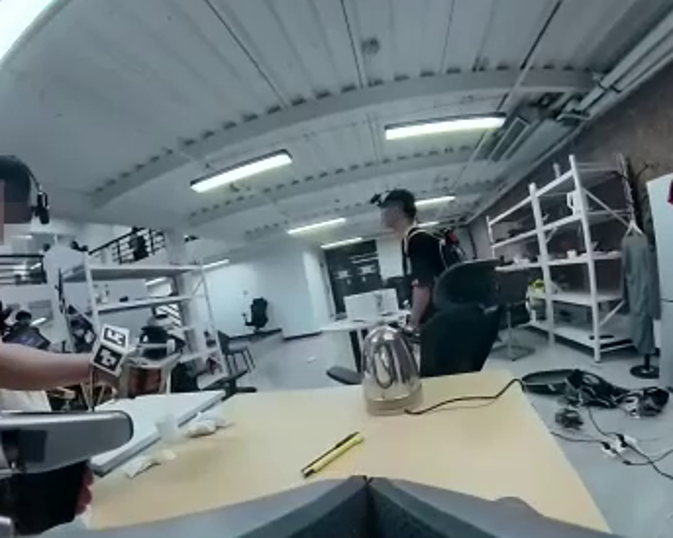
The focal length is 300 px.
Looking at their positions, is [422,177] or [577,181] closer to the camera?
[577,181]

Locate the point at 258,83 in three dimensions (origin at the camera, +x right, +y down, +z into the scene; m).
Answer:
(-0.658, -1.538, 2.342)

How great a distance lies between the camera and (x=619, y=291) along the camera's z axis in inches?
89.64

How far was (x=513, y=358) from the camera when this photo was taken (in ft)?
9.120

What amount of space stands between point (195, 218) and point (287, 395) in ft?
15.760

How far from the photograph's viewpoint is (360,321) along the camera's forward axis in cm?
278.5

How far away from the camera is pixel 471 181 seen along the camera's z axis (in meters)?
4.654

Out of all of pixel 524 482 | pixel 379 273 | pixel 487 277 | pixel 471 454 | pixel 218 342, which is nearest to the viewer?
pixel 524 482

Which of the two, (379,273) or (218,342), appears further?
(379,273)

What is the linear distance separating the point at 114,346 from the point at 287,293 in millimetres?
4626

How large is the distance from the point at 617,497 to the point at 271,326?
5105mm

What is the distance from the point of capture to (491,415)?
0.525 meters

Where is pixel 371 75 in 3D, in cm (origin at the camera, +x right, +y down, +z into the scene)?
(26.6, -169.3, 244.7)

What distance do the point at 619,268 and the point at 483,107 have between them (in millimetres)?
2272

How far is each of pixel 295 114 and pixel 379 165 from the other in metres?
1.954

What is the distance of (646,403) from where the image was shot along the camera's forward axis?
1116mm

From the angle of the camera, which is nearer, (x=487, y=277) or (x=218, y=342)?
(x=487, y=277)

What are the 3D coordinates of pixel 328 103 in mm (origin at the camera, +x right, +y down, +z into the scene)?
(-93, -1519, 2655)

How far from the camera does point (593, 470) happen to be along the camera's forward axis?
91.5 cm

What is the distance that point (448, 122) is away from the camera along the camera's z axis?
2.637m

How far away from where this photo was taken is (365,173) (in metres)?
4.434

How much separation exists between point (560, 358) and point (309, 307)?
3.819 meters

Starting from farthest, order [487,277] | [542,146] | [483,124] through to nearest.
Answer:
[542,146] → [483,124] → [487,277]
